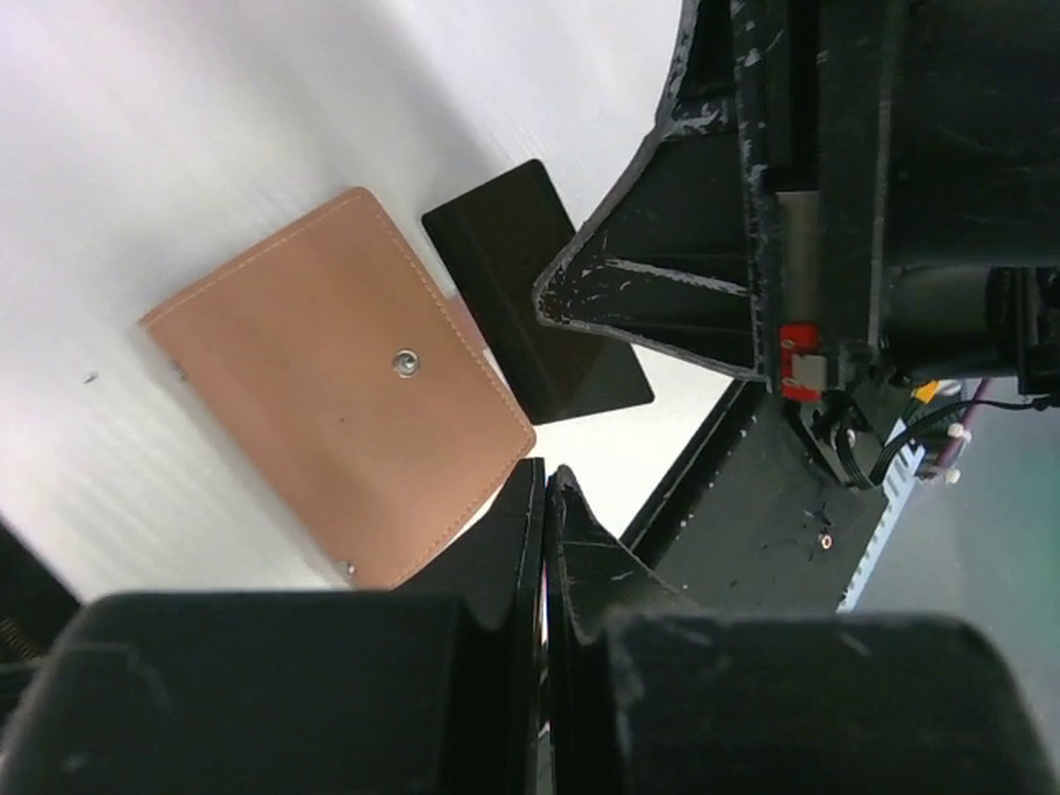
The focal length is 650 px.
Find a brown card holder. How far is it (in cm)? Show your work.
Pixel: (322, 346)
Opposite edges: (255, 461), (453, 320)
Apparent span = sqrt((453 - 255)**2 + (461 - 320)**2) = 243 px
Actual span ~ 7.4 cm
Distance from the camera = focal length * actual span / apparent span = 650 * 7.4 / 243 = 19.8 cm
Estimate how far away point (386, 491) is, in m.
0.195
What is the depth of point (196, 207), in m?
0.184
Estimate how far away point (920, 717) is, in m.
0.030
